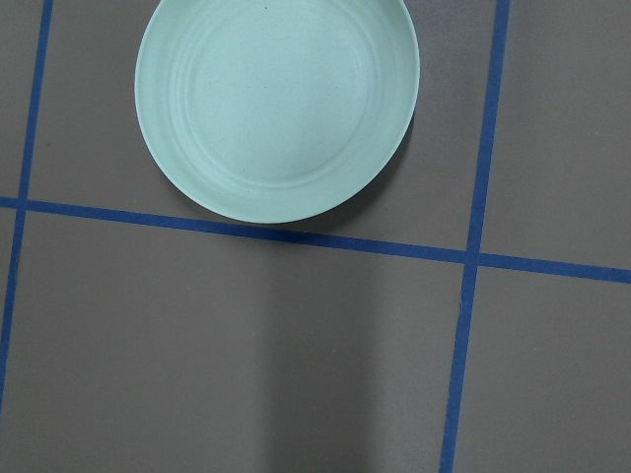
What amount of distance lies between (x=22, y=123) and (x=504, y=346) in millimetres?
470

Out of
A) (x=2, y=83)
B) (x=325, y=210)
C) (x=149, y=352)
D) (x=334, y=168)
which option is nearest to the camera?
(x=325, y=210)

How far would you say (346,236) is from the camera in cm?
37.3

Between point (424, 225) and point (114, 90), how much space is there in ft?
0.98

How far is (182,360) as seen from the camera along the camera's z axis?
39.6 cm

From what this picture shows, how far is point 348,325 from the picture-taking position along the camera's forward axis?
372mm

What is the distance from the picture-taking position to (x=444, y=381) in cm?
35.9

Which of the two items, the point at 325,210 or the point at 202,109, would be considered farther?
the point at 202,109

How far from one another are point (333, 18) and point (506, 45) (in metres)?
0.14

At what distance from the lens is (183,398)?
0.40 metres

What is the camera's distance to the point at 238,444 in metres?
0.39

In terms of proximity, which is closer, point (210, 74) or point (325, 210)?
point (325, 210)

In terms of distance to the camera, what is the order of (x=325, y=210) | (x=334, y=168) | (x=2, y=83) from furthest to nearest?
(x=2, y=83)
(x=334, y=168)
(x=325, y=210)

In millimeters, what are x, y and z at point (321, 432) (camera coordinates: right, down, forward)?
(5, 163, 375)

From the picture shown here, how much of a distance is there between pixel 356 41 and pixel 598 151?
0.20m

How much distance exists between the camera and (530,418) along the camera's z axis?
0.35m

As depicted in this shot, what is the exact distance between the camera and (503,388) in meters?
0.35

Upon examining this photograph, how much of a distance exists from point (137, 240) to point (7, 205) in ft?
0.46

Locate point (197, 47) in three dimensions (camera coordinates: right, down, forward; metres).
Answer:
(-0.101, -0.160, 0.388)

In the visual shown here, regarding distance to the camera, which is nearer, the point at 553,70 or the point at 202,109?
the point at 553,70

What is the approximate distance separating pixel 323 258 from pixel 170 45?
0.22 metres

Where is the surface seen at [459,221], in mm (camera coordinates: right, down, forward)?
(114, -11, 358)

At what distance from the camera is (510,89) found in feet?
1.16
